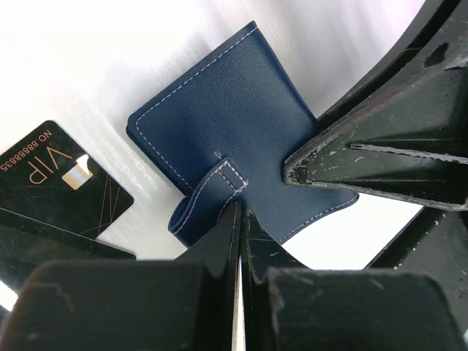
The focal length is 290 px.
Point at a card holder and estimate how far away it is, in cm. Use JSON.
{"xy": [221, 129], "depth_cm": 13.1}
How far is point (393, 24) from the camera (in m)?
0.20
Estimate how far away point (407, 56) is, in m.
0.12
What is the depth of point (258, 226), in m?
0.11
